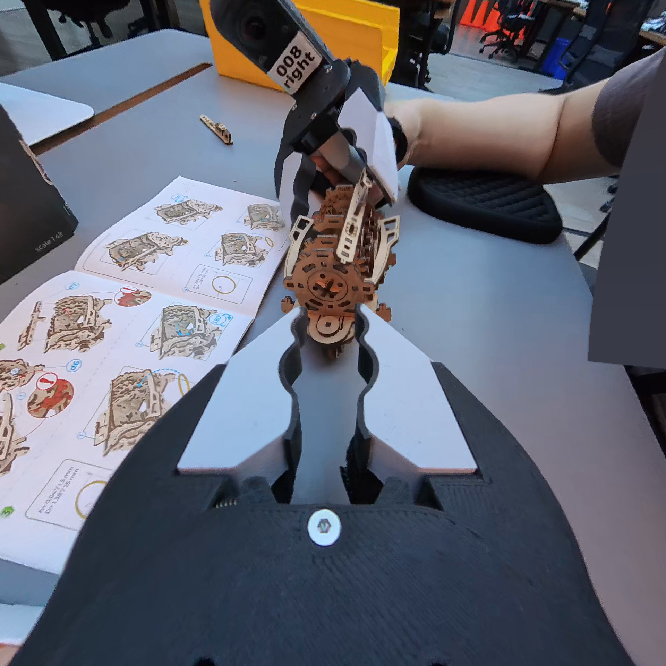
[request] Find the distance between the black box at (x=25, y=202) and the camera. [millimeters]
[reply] approx. 193 mm
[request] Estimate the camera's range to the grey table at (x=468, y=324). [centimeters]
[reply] approx. 24 cm
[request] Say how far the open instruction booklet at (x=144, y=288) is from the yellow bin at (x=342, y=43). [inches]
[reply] approx. 18 in
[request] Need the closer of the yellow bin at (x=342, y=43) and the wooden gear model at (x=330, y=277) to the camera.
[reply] the wooden gear model
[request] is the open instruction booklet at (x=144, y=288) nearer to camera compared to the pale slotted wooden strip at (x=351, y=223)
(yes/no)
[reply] no
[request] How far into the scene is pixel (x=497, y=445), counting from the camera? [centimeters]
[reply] approx. 7 cm
